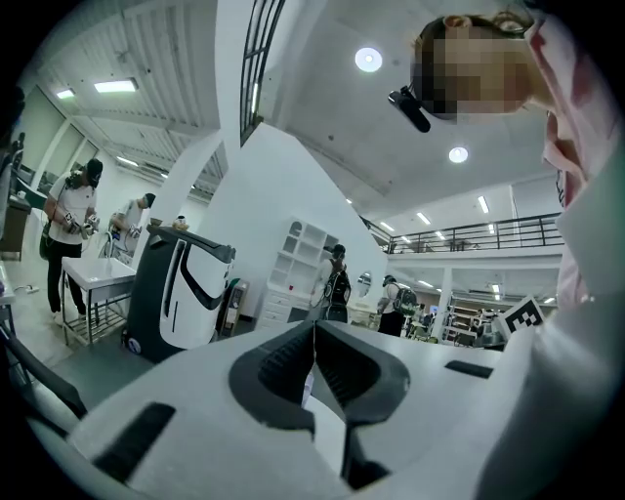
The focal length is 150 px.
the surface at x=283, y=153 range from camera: 2.55 meters
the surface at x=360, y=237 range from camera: 3.09 meters
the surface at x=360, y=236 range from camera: 3.09 meters
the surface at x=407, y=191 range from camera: 5.70 meters
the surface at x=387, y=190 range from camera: 6.33 meters
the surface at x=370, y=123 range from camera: 3.73 meters
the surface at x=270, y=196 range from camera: 2.38 meters
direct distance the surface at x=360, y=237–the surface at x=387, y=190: 4.82 meters
